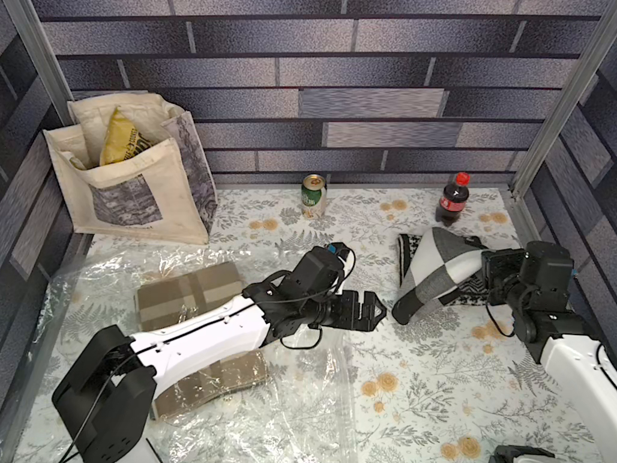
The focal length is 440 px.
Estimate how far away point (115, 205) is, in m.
0.972
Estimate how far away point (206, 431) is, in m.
0.827
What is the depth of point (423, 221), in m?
1.157
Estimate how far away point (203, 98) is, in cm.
106.5
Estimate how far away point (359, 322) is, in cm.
72.3
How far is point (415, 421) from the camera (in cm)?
83.7
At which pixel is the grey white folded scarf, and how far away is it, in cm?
(445, 262), 89.4 cm
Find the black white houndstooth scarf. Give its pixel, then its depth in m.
(470, 295), 0.985 m
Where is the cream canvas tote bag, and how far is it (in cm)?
(167, 193), 101.1 cm
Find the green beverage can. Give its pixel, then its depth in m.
(314, 187), 1.085 m
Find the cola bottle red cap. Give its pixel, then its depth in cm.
(452, 205), 107.7 cm
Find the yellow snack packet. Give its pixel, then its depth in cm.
(123, 142), 99.6 cm
